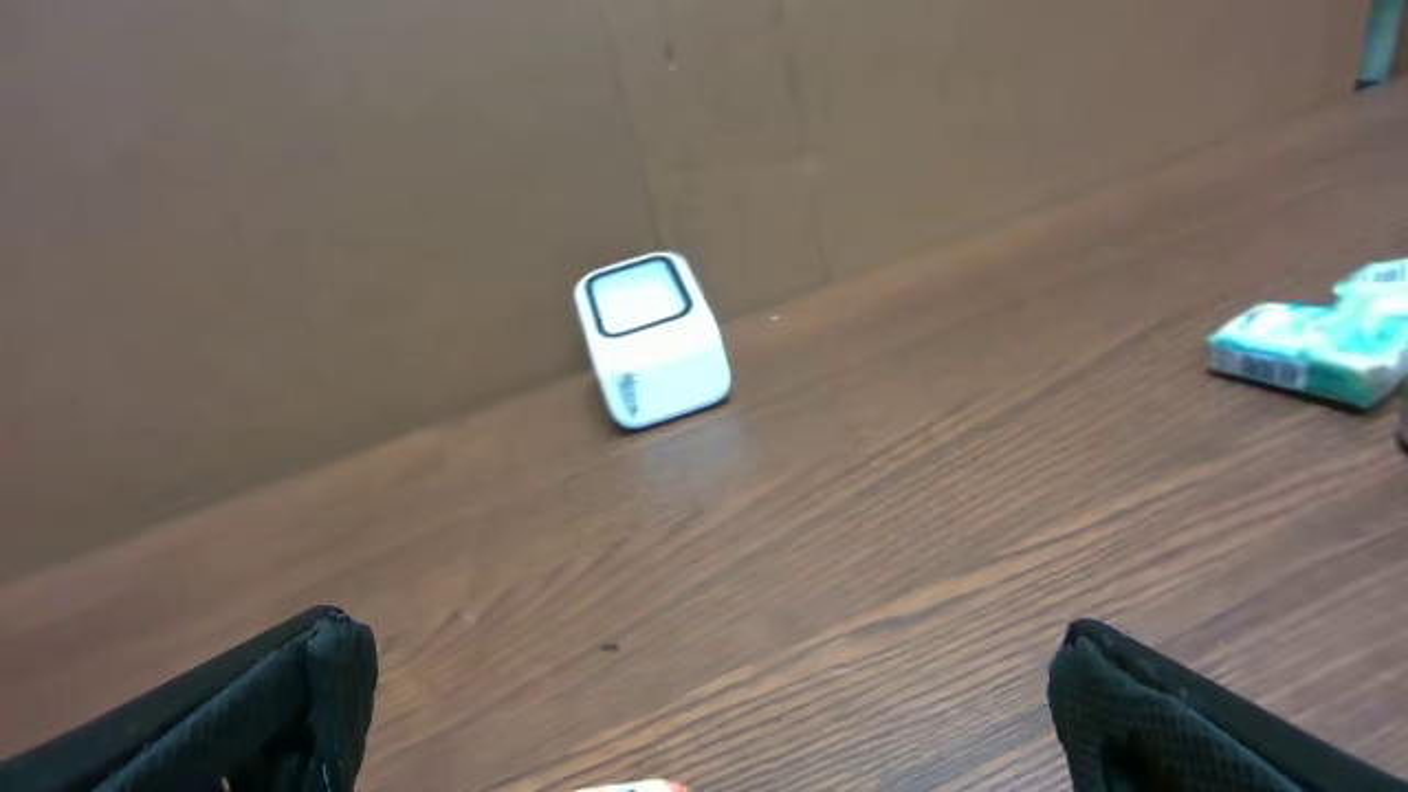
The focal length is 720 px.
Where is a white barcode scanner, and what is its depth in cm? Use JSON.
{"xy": [652, 333], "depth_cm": 50.0}
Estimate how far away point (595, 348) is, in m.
0.500
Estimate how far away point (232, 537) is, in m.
0.523
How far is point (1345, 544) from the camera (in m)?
0.291
